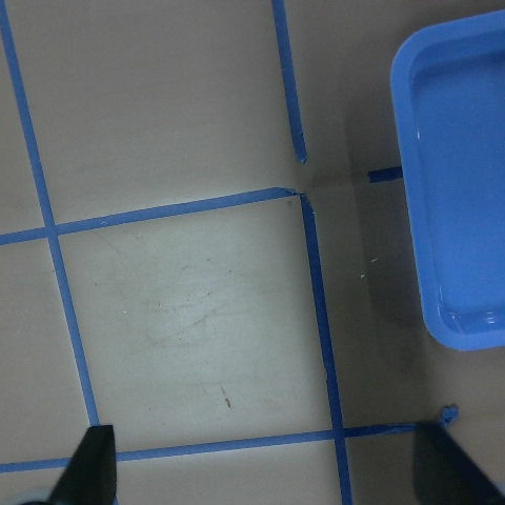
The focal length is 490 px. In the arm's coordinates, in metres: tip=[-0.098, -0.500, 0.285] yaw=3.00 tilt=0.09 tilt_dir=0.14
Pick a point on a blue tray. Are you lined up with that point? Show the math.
Blue tray: at (477, 81)
Going straight down, the gripper lands at: (272, 272)
Offset right in the image: about 0.171 m
Offset up in the image: about 0.162 m
Image right, in the arm's axes = (cos(yaw), sin(yaw)) = (cos(3.00), sin(3.00)) = (-0.990, 0.141)
Image up, in the arm's axes = (-sin(yaw), cos(yaw)) = (-0.141, -0.990)
Move = offset right * image right + offset up * image up = 0.171 * (-0.990, 0.141) + 0.162 * (-0.141, -0.990) = (-0.192, -0.136) m
Target = tip + move = (-0.098, -0.500) + (-0.192, -0.136) = (-0.290, -0.636) m
Distance to move = sqrt((-0.192)^2 + (-0.136)^2) = 0.235 m
Lined up (within 0.02 m)? 0.235 >= 0.02, so no
